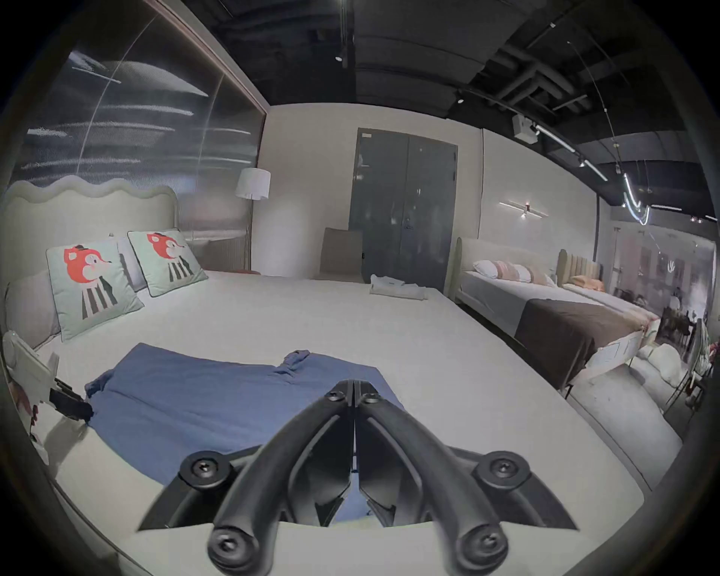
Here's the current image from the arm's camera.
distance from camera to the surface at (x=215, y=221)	185.7 cm
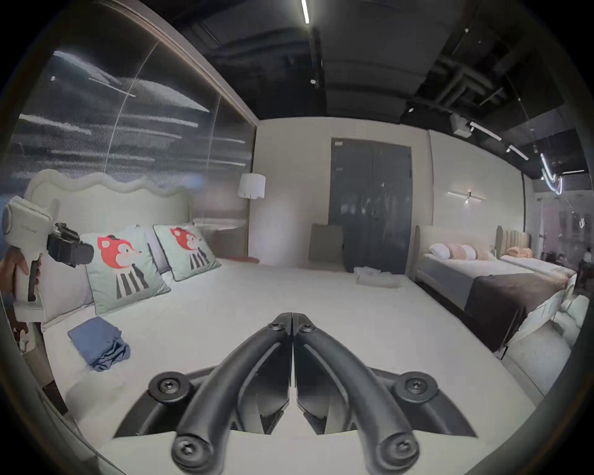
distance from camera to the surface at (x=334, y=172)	273.2 cm
